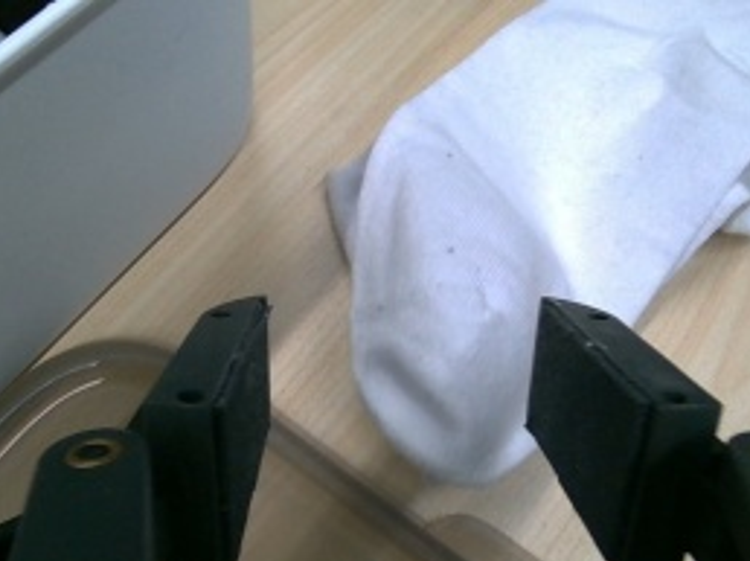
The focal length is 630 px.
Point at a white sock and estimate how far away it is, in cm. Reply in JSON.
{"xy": [623, 135], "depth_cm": 16.2}
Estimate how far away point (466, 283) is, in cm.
13.5
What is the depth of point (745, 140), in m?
0.16
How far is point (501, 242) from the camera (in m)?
0.14
